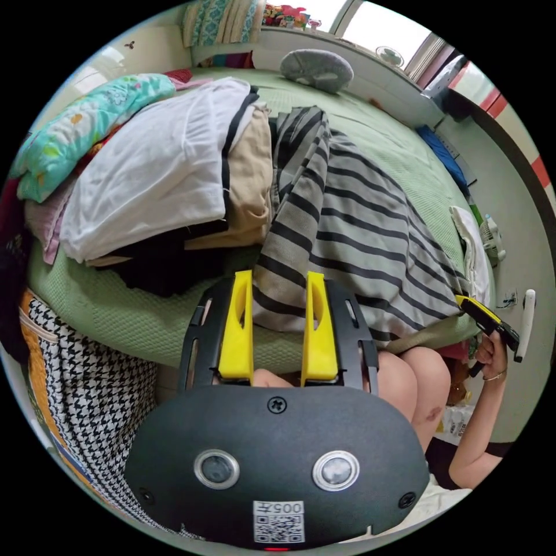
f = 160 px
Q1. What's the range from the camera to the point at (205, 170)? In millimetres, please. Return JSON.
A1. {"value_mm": 106}

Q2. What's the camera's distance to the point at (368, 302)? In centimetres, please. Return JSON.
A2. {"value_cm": 20.4}

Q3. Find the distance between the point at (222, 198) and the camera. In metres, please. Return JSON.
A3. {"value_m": 0.121}

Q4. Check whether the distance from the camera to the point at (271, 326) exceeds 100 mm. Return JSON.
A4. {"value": true}

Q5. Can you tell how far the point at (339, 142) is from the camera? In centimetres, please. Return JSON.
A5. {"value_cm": 20.7}

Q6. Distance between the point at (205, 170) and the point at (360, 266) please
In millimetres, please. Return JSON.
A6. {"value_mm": 207}

